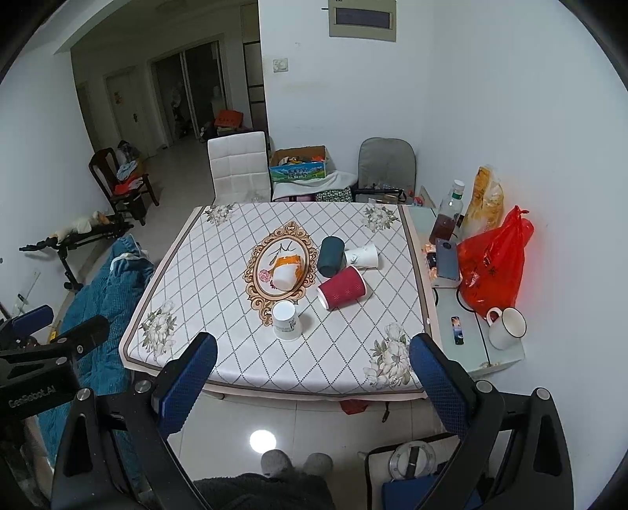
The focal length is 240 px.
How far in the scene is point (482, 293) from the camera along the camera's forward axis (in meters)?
0.607

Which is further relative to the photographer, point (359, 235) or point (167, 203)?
point (167, 203)

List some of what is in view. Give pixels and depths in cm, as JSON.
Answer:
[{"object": "side shelf", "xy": [470, 334], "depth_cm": 60.6}]

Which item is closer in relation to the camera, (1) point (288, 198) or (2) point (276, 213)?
(2) point (276, 213)

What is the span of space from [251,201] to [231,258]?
86.7 cm

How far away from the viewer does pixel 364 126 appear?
130.2 cm

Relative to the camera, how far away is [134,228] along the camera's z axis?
85.55 inches

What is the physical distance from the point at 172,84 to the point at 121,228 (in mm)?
3661

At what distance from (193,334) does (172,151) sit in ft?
15.021

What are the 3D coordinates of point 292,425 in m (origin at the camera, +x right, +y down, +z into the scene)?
(-0.110, 0.861, 1.095)

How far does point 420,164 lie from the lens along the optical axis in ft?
4.633

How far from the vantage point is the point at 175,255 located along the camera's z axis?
85.2cm

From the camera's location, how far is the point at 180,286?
0.752 metres

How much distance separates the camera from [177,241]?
2.959 feet

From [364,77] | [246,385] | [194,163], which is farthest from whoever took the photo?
[194,163]

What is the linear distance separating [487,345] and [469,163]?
0.826m

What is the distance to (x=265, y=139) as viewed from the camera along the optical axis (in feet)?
4.396

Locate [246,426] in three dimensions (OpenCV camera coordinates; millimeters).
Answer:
(-362, 880, 1077)
